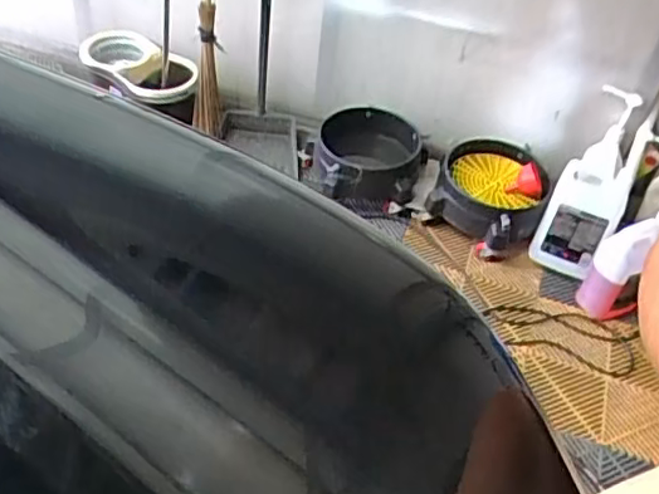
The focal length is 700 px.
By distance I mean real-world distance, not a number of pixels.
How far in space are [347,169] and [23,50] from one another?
4.930 ft

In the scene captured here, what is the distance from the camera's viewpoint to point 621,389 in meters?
1.680

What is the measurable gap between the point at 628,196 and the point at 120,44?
1.617 m

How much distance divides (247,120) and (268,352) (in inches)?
60.22

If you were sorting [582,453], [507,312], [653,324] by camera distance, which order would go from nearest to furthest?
1. [653,324]
2. [582,453]
3. [507,312]

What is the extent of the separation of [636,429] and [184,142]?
4.804 ft

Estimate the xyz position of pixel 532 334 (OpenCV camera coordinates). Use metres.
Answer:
(0.498, 0.217, 1.759)

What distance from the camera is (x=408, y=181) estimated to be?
6.407 ft

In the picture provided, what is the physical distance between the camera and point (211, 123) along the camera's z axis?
2.729m

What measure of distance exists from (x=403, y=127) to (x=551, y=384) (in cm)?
80.3

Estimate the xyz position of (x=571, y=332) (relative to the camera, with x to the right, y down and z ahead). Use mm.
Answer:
(591, 209, 1756)

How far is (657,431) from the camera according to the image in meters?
1.614

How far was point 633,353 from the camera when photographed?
1700mm

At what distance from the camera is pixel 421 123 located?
6.392ft

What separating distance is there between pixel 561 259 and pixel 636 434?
44.1cm

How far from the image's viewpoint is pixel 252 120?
2.277 meters

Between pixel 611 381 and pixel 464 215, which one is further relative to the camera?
pixel 464 215

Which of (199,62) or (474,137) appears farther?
(199,62)

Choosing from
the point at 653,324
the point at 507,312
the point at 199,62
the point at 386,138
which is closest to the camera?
the point at 653,324

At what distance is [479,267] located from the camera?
1.874 m

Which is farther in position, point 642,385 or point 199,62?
point 199,62

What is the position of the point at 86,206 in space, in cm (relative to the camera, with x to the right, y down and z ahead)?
(-29.7, -4.9, 83.7)

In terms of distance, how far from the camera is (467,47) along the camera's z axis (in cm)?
159.9
